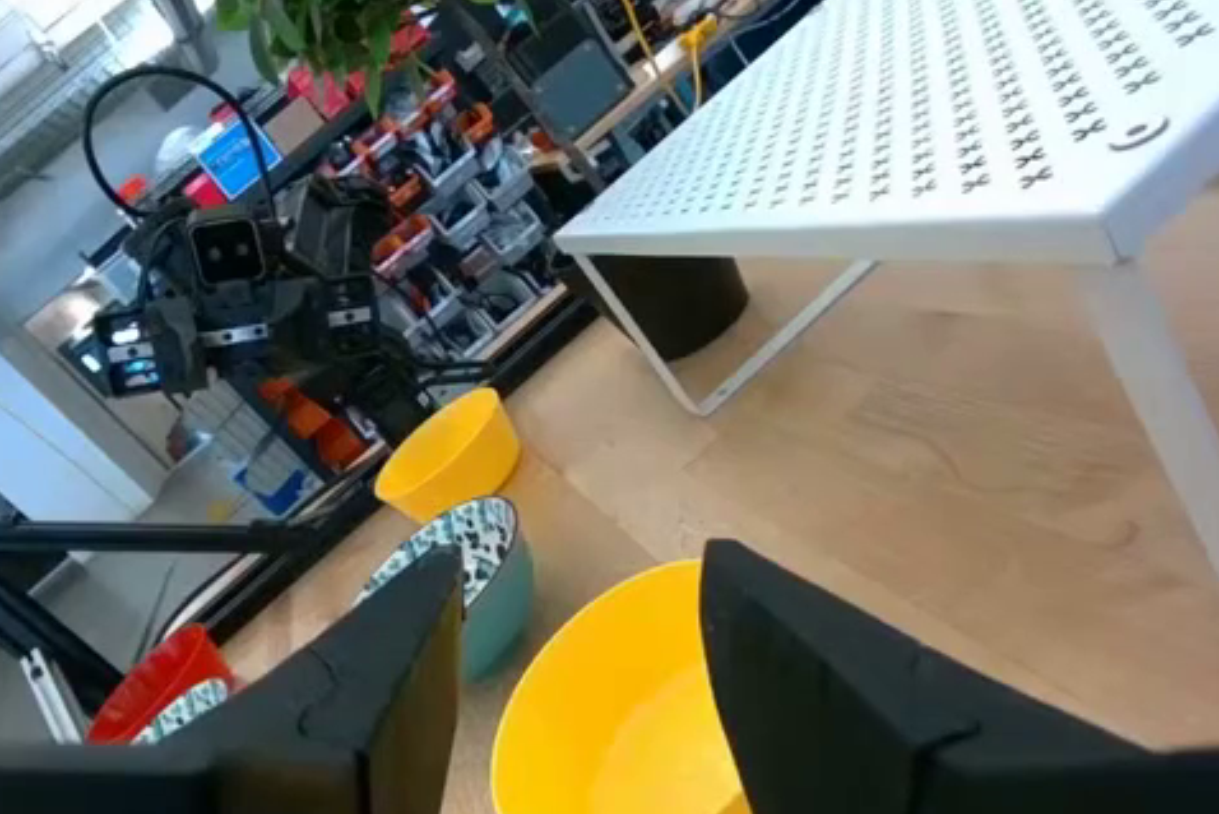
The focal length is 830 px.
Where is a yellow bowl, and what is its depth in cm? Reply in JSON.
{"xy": [450, 465], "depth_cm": 57.5}
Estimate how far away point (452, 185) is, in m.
2.354
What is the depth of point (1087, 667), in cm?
23.1
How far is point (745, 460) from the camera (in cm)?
42.4
